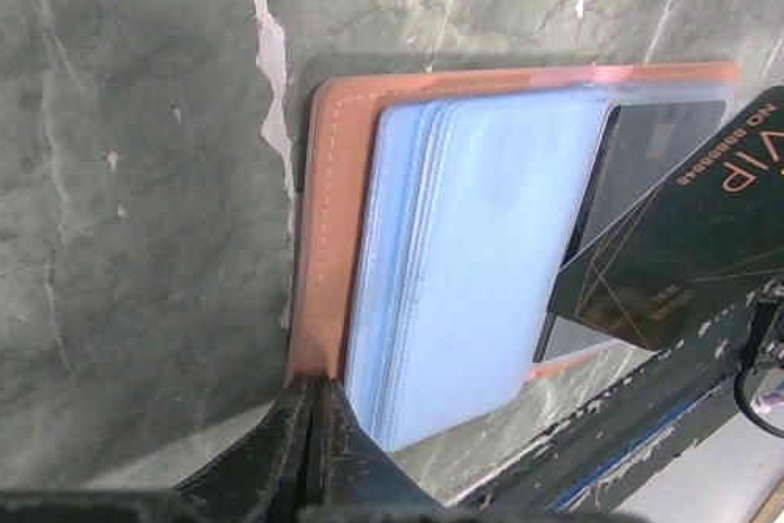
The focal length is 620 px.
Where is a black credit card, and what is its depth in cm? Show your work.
Position in the image: (754, 203)
Endpoints: (663, 178), (758, 287)
Span in the image = √((758 - 663)² + (287 - 178)²) = 145 px
Actual span ≈ 3.9 cm
Distance = focal length · actual span / span in the image = 620 · 3.9 / 145 = 16.7 cm
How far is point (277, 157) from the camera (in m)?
0.119
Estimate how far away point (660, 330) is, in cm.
17.9
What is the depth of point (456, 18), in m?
0.127
